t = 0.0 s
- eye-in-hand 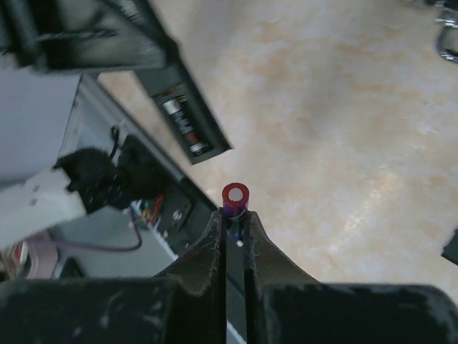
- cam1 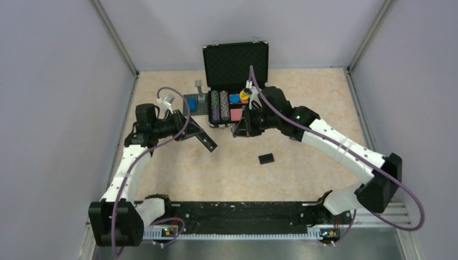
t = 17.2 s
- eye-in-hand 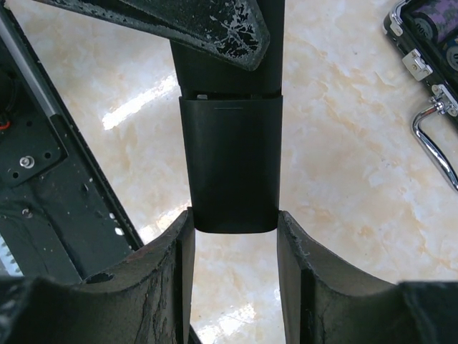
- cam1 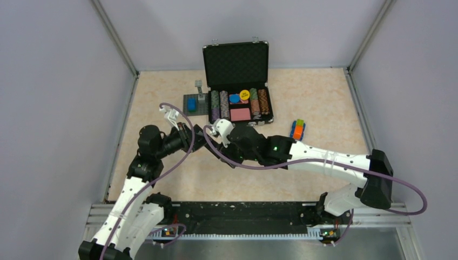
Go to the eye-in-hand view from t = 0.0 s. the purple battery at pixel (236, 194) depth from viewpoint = 0.12 m
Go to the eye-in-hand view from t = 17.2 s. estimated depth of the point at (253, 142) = 0.12 m
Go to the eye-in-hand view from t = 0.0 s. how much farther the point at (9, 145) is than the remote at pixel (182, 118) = 0.44 m
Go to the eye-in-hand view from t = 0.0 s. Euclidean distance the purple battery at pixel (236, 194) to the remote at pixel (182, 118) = 0.12 m
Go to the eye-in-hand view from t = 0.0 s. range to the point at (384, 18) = 0.31 m
